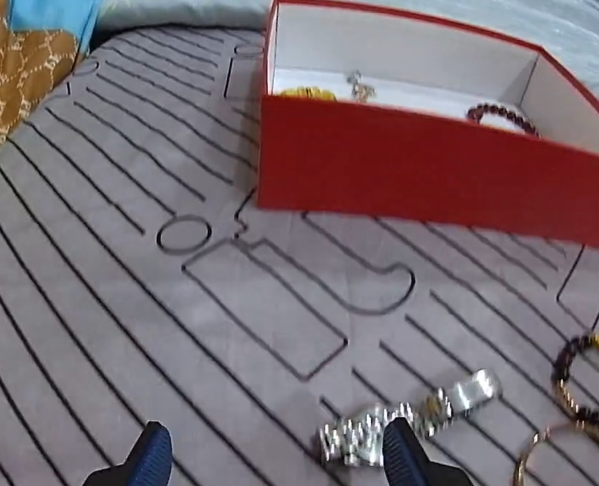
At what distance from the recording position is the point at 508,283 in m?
0.210

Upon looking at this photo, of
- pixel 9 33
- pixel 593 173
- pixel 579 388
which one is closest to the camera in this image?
pixel 579 388

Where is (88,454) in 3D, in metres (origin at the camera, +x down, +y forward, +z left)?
(0.074, 0.134, 0.076)

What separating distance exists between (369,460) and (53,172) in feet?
0.748

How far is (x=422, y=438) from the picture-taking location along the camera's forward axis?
0.504ft

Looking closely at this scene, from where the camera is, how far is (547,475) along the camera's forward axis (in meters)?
0.145

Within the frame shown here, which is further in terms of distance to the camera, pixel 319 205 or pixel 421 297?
pixel 319 205

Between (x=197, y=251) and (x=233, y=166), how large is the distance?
6.7 cm

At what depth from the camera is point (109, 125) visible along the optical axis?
0.270m

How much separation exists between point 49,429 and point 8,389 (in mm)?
27

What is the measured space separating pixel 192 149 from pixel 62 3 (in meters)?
0.270

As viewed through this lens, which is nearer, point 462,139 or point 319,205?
point 462,139

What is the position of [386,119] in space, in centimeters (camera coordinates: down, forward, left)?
(-5.4, 18.6, -3.8)

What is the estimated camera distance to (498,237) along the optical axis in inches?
9.14

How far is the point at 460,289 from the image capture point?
0.204 meters

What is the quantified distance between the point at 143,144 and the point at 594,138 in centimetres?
30.1

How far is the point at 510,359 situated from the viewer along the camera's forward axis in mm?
181

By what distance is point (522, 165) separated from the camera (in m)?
0.199

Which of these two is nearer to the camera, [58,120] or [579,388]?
[579,388]

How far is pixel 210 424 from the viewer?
14.9 centimetres

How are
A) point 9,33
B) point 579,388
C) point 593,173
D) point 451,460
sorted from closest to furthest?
point 451,460
point 579,388
point 593,173
point 9,33

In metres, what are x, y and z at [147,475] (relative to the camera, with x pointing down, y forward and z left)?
(0.052, 0.087, 0.035)

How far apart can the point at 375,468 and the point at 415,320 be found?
69mm
